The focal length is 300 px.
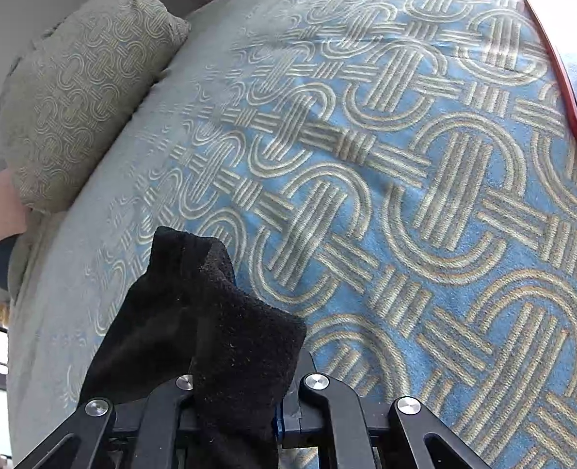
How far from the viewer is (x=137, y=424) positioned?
0.06 meters

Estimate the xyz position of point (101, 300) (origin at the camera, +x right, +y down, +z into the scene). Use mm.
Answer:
(-228, 82, 307)

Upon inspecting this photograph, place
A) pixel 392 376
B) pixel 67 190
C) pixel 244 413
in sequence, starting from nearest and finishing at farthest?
pixel 244 413 → pixel 392 376 → pixel 67 190

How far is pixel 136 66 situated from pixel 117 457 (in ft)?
2.59

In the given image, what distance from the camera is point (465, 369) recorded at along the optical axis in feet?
0.30

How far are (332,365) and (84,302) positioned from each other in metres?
0.38

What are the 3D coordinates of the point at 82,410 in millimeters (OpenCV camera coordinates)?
(-53, 47, 55)

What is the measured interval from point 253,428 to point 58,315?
570 millimetres

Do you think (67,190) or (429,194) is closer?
(429,194)

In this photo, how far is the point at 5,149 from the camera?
49.9 centimetres

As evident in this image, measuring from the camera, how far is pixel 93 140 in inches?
24.74

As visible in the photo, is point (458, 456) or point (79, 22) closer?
point (458, 456)

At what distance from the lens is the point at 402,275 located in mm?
124

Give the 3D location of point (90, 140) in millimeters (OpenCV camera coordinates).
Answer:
(-506, -254, 622)

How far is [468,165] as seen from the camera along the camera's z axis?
12.0 cm

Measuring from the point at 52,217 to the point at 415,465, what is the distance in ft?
4.03

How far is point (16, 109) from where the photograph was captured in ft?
1.56

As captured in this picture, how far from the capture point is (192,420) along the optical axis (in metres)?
0.07

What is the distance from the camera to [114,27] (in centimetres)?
49.7

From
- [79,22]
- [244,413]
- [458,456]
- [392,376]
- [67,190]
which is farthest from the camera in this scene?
[67,190]

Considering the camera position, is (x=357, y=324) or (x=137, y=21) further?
(x=137, y=21)

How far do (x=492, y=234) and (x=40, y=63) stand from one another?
896 millimetres
